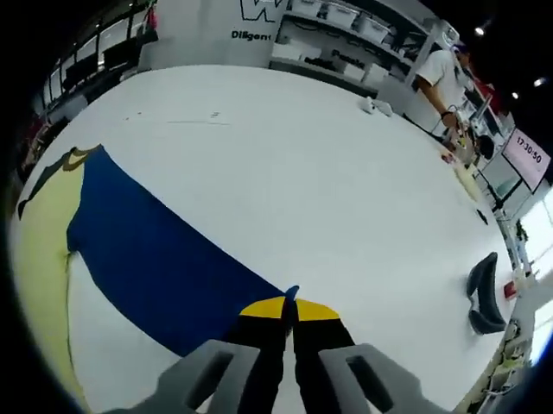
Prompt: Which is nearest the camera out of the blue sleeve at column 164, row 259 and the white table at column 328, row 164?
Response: The blue sleeve.

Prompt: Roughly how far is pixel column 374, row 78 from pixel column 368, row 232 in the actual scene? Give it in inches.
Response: 84 inches.

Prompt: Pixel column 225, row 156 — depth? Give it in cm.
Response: 23 centimetres.

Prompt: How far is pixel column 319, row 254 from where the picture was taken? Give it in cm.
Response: 19 centimetres.

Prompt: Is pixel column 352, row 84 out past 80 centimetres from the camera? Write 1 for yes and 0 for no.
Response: 1

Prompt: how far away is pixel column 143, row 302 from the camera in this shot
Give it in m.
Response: 0.11 metres.

